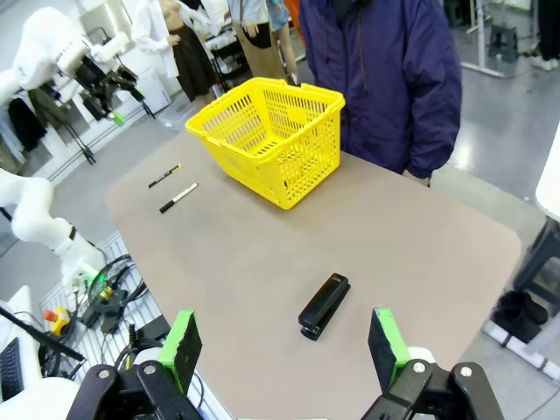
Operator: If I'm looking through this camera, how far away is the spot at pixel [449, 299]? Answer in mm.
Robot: 477 mm.
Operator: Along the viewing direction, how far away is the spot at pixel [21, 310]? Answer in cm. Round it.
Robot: 92 cm.
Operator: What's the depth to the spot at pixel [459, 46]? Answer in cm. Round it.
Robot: 297 cm.
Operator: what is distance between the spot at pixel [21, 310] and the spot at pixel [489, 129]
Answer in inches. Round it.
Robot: 119 in.
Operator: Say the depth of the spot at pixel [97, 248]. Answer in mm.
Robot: 1021 mm.
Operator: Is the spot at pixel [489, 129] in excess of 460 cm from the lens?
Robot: No.
